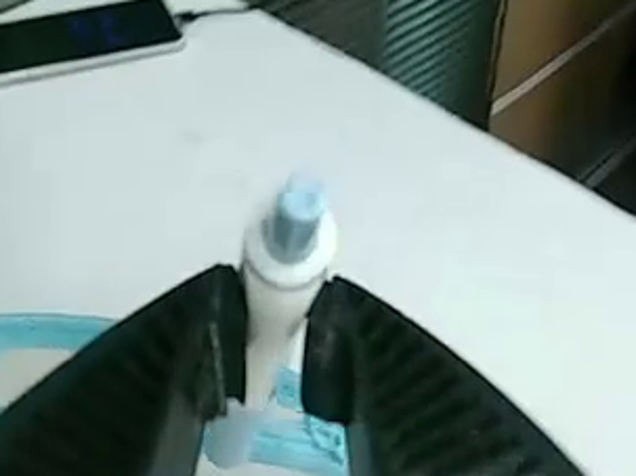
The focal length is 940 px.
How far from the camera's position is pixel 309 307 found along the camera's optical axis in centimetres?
13.1

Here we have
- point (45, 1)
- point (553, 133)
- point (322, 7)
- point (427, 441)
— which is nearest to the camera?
point (427, 441)

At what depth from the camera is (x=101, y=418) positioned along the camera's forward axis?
0.103 m

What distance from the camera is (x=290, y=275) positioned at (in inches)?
4.94

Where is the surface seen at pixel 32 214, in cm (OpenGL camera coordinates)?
(-18.1, 1.5, -60.5)

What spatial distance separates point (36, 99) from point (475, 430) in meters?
0.645

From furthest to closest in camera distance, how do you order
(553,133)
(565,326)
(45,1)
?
(553,133)
(45,1)
(565,326)

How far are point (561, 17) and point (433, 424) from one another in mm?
1440

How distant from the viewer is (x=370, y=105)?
697mm

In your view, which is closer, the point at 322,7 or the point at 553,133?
the point at 322,7

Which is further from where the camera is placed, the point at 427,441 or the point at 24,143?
the point at 24,143

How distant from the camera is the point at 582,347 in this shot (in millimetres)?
539

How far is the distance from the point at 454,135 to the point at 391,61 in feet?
2.001

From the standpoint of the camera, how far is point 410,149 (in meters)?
0.663

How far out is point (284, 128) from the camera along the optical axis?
0.676 metres

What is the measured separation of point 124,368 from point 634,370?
46.4cm

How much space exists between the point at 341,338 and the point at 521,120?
1.463m

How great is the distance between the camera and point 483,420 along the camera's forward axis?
0.339ft

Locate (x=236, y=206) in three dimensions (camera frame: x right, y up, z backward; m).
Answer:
(-0.053, 0.021, -0.616)

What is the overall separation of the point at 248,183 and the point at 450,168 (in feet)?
0.456

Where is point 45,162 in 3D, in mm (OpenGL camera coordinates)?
(-185, 51, -642)

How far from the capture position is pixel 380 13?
3.905ft

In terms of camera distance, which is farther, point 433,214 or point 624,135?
point 624,135
